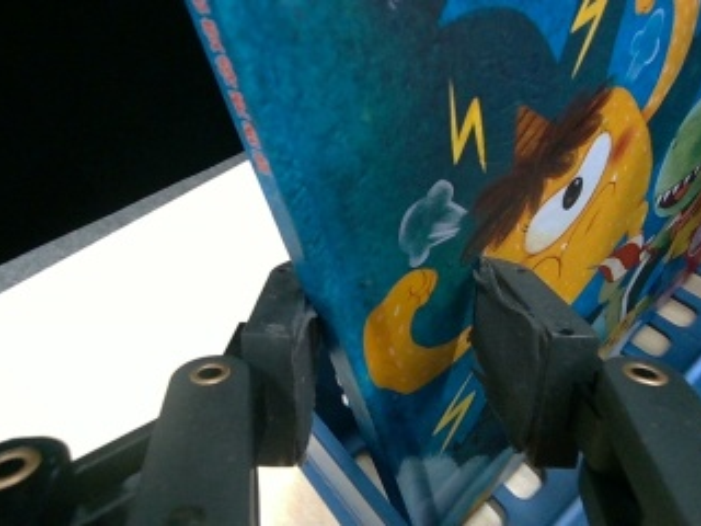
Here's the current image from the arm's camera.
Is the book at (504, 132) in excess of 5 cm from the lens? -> Yep.
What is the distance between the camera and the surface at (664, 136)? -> The camera is 15.8 cm from the surface at (664, 136).
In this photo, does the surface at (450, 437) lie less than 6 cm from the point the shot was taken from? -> Nope.
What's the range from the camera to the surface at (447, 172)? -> The camera is 8.2 cm from the surface at (447, 172).
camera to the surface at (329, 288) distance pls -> Roughly 7.6 cm.
